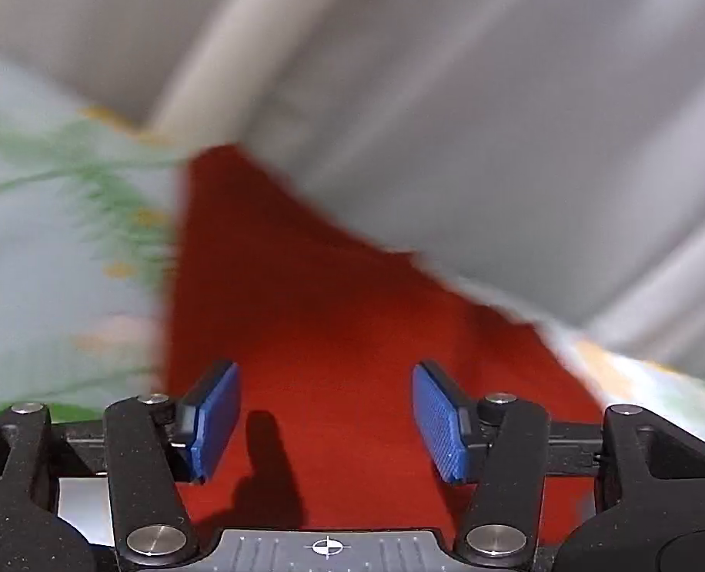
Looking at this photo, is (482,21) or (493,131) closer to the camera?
(482,21)

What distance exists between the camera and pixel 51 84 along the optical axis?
331 millimetres

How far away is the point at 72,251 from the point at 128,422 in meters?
0.195

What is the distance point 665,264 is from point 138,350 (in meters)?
0.528

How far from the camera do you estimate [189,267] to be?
0.291 metres

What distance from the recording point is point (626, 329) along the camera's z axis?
23.54 inches

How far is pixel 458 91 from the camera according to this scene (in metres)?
0.410

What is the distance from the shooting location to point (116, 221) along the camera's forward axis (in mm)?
285

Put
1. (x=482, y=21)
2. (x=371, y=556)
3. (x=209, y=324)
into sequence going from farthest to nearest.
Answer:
(x=482, y=21) > (x=209, y=324) > (x=371, y=556)

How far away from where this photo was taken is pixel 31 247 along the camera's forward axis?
243 mm

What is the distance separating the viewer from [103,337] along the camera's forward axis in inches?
9.37

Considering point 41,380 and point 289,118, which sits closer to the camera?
point 41,380

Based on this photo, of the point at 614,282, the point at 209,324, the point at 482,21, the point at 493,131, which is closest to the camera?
the point at 209,324

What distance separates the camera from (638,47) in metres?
0.383

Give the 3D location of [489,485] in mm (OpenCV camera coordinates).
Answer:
(19, 28, 75)

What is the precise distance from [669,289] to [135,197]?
0.536 meters

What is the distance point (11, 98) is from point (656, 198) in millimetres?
538

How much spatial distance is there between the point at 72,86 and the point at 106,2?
0.071 meters

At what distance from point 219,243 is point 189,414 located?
21.0 centimetres

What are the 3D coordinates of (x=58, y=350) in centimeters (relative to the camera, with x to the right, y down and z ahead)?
(-12.3, 3.0, 21.9)

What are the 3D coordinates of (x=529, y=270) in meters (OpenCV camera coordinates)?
(0.174, -0.014, 0.549)

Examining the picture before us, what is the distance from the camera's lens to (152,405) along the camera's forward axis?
3.96 inches

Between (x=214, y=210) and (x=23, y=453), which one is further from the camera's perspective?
(x=214, y=210)
